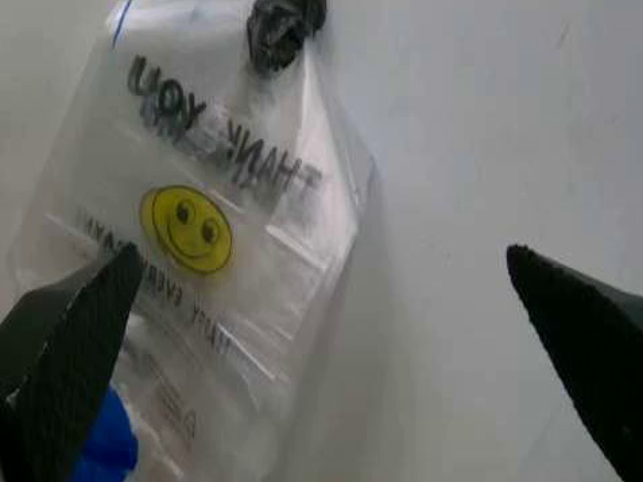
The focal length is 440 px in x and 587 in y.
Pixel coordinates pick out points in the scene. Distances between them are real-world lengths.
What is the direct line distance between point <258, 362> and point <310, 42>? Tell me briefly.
The distance of point <258, 362> from point <310, 42> is about 25.7 cm.
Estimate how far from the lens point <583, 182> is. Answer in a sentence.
Seen from the camera, point <583, 182> lies at a depth of 47.1 cm.
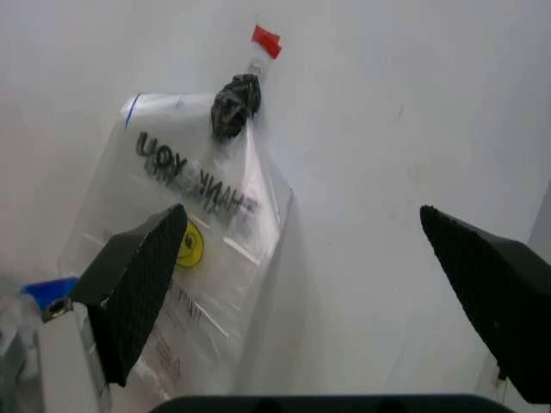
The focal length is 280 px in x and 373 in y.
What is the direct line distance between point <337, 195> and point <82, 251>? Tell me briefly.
The distance of point <337, 195> from point <82, 251> is about 45.1 cm.
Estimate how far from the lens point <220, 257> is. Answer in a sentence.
Seen from the camera, point <220, 257> lies at a depth of 43.3 cm.
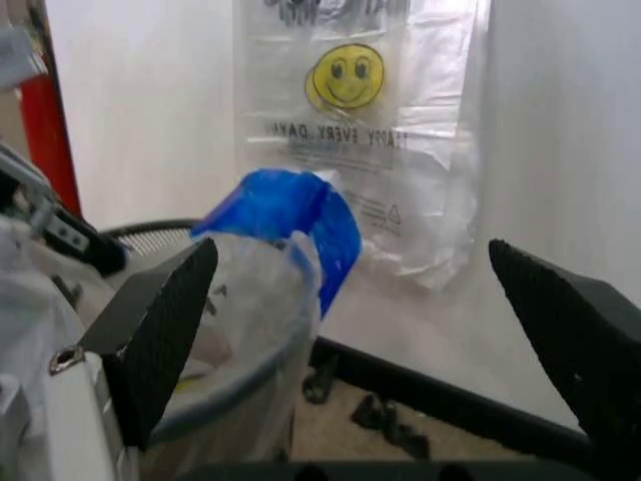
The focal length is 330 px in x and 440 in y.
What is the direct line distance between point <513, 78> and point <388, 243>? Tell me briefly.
The distance of point <513, 78> from point <388, 243> is about 20.3 cm.
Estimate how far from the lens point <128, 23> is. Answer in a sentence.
Seen from the camera, point <128, 23> lies at a depth of 63.4 cm.
